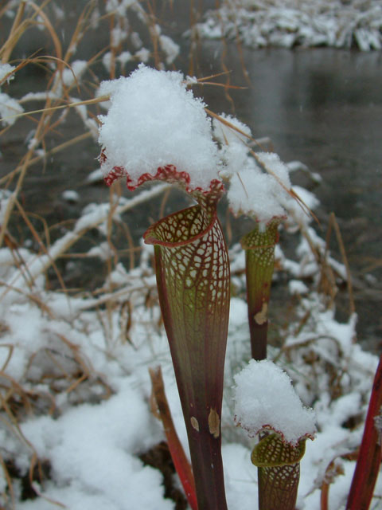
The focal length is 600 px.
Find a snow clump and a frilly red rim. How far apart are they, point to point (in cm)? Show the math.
Snow clump: at (156, 128), depth ≈ 24.5 cm
Frilly red rim: at (162, 176), depth ≈ 24.1 cm
Difference across the image ≈ 2.0 cm
Depth difference = 24.5 − 24.1 = 0.4 cm
Straight-line distance = √(difference across the image² + depth difference²) = √(2.0² + 0.4²) = 2.0 cm
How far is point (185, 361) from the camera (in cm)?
29.2
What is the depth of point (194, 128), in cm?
25.4
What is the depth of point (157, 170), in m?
0.239
